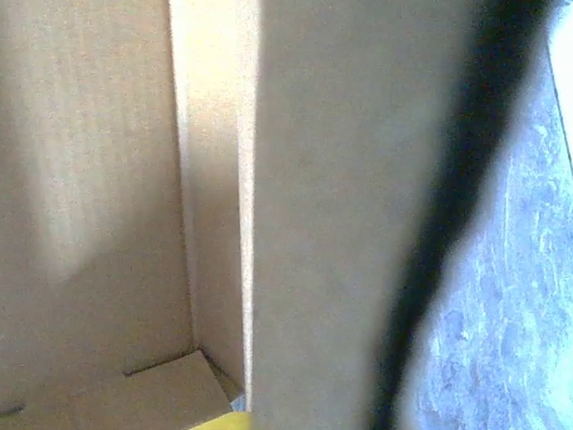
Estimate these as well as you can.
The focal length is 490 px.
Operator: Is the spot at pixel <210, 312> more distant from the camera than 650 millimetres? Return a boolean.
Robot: False
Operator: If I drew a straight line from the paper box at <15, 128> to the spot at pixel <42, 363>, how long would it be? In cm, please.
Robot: Around 12.7 centimetres, point to point.
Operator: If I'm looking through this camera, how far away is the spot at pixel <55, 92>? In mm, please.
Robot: 237 millimetres.
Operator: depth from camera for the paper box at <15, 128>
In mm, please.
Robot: 232 millimetres.
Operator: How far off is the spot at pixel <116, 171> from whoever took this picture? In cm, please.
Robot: 25.9 centimetres, roughly.
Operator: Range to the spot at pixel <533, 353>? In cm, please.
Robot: Somewhere near 48.9 centimetres.
